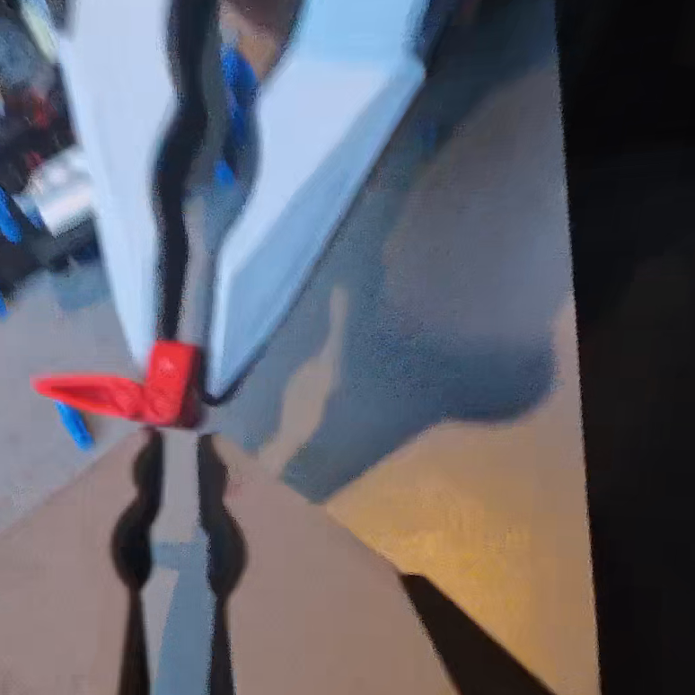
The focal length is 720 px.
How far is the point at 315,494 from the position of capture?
0.169 m

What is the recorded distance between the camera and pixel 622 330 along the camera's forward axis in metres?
0.281

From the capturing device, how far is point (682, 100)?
35.00 inches

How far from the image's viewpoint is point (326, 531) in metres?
0.101

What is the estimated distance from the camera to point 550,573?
152 mm

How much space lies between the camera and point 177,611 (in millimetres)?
156

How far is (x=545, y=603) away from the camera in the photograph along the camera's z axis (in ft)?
0.489

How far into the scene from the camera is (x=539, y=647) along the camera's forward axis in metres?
0.144
